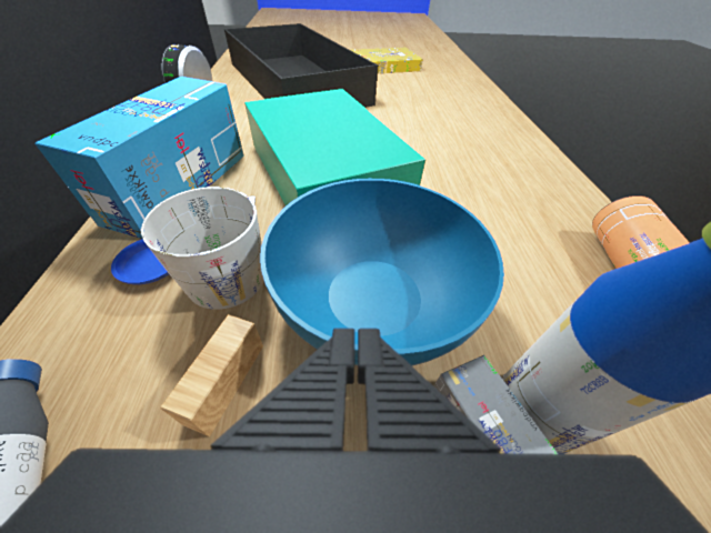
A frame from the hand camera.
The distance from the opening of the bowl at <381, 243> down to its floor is 6.2 centimetres.
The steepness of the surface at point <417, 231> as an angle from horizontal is 50°.
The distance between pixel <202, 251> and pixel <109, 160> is 10.1 centimetres.
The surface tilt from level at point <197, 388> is 0°.
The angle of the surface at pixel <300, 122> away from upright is 90°.
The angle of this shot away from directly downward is 42°.
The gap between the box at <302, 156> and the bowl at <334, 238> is 1.0 centimetres.
